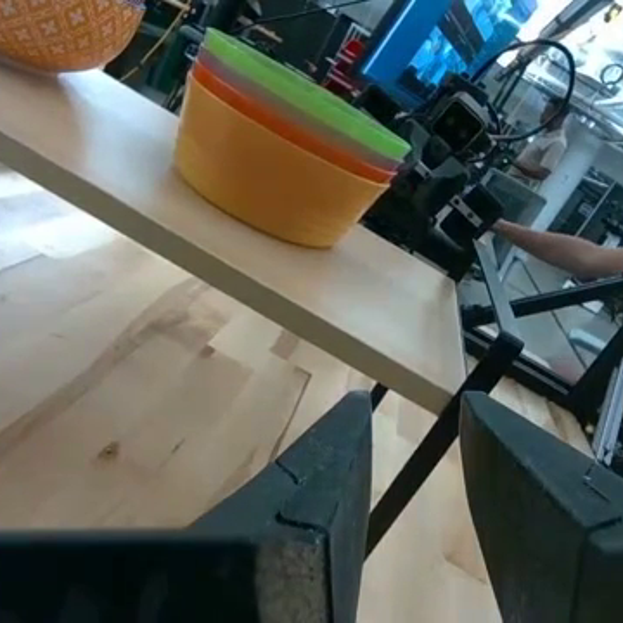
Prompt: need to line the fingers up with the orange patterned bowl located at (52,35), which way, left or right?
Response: In the photo, the orange patterned bowl located at (52,35) is found to the left of the gripper.

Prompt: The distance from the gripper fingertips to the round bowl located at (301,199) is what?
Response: The round bowl located at (301,199) sits 17 cm from the gripper's fingertips.

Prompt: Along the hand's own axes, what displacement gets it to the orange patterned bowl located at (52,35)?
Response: The hand-frame displacement from the fingertips to the orange patterned bowl located at (52,35) is 17 cm to the left, 9 cm up and 21 cm forward.

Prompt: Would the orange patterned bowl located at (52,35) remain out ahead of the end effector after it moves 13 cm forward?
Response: yes

